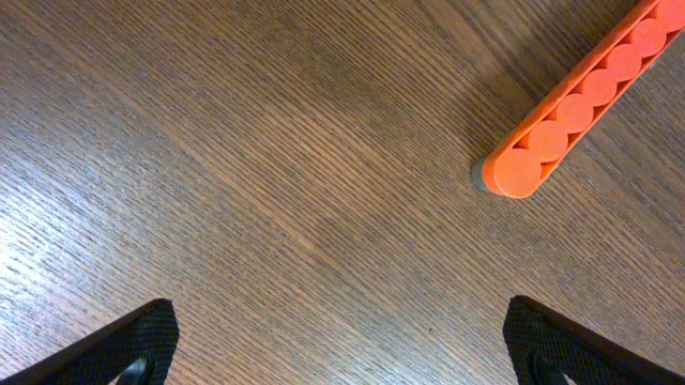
How far left or right, up or down, and forward or back must the fingertips move to reach the orange bit holder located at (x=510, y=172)? Reply in plain English.
Answer:
Expressed in the hand's own frame, the displacement to the orange bit holder is 6.1 cm to the right, 2.4 cm up and 4.6 cm forward.
